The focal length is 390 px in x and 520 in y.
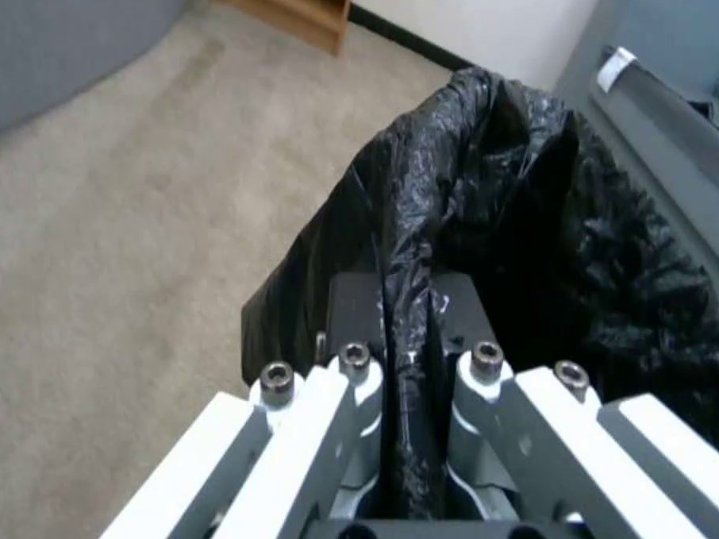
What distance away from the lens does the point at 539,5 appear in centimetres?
136.7

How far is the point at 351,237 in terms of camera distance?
0.465 feet

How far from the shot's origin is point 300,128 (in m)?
0.872

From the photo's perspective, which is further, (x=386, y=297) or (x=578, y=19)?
(x=578, y=19)

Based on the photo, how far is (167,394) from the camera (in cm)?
44.1

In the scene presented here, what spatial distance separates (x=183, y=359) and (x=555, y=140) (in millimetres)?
440

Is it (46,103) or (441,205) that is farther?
(46,103)

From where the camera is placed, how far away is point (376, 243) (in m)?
0.131

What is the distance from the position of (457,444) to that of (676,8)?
5.291 feet

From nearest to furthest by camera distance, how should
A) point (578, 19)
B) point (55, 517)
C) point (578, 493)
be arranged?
point (578, 493), point (55, 517), point (578, 19)

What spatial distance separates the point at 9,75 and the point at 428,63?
4.039ft

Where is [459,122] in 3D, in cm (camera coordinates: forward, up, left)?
(15.5, 4.4, -4.0)

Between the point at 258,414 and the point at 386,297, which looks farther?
the point at 386,297

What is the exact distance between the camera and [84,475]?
371 mm

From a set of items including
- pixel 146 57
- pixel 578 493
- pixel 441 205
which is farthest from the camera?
pixel 146 57

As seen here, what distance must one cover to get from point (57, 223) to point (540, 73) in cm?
154.7

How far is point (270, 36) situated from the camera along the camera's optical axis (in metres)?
1.102

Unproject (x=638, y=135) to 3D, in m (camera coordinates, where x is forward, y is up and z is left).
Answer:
(0.985, 0.258, -0.716)

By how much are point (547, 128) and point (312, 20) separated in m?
1.104

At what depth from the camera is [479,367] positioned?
0.086m

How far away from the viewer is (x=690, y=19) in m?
1.212

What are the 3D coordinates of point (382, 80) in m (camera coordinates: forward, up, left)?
(1.198, 0.439, -0.073)
